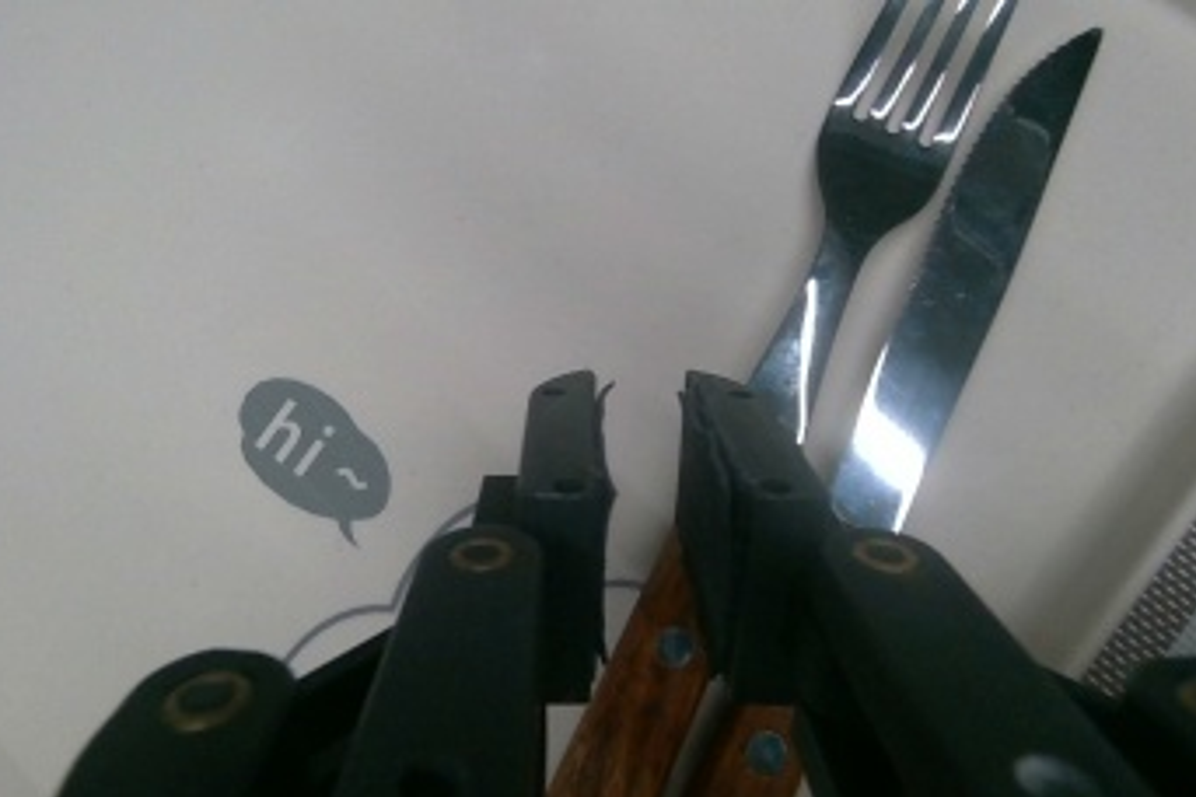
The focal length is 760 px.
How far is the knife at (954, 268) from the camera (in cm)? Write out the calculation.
Physical span: about 1.4 cm
Edge pixels: (926, 256), (1003, 289)
Apparent span = sqrt((1003 - 926)^2 + (289 - 256)^2) = 84 px
Depth = focal length * physical span / apparent span = 760 * 1.4 / 84 = 12.7 cm
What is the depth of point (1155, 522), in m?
0.116
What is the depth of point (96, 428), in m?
0.135
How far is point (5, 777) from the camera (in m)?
0.122
